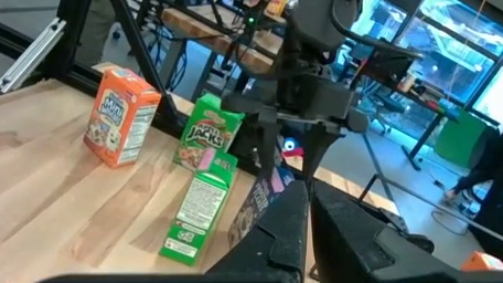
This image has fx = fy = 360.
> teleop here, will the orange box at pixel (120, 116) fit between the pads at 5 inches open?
Yes
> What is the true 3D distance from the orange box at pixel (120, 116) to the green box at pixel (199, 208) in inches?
7.7 inches
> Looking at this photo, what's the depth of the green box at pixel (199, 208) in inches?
15.4 inches
